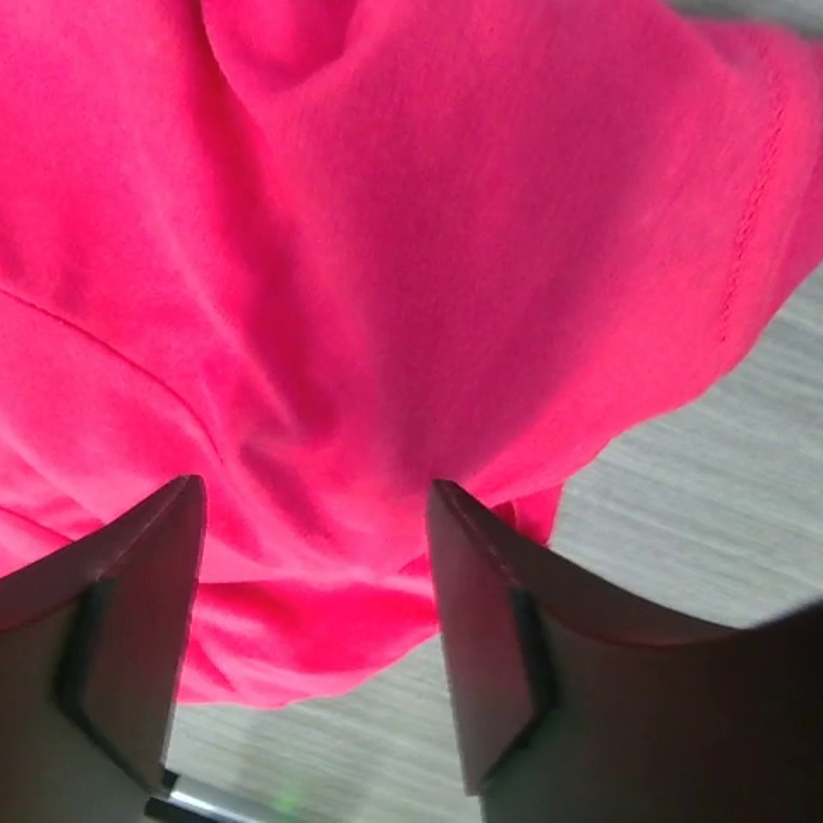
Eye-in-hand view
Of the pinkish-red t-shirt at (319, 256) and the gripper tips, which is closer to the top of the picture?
the pinkish-red t-shirt at (319, 256)
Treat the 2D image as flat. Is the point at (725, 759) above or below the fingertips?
below
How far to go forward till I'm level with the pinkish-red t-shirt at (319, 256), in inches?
1.3
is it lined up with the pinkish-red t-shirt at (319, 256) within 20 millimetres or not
no
